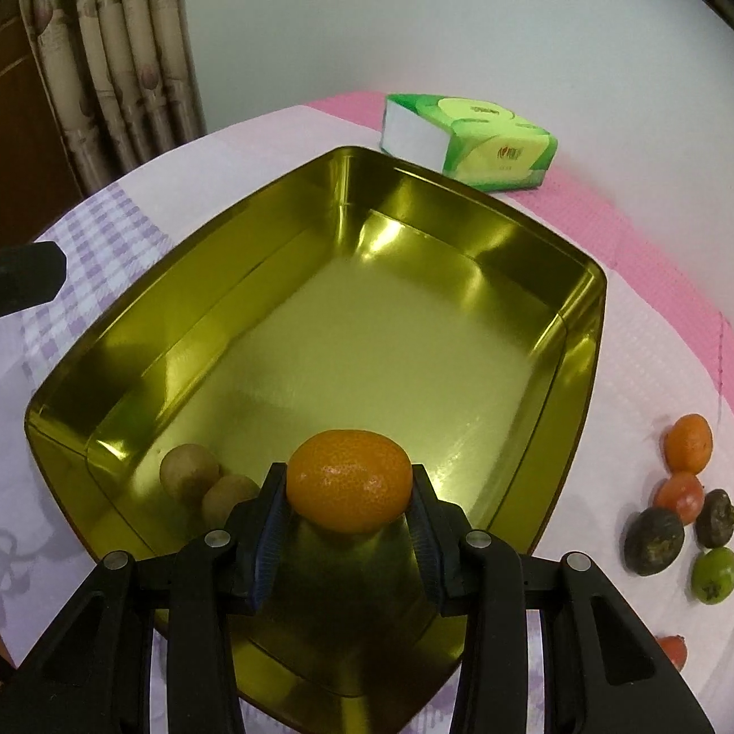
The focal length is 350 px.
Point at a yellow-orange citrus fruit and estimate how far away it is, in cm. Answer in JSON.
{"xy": [349, 480], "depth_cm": 10.2}
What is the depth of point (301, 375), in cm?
16.2
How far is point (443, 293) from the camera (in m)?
0.187
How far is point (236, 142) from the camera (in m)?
0.285
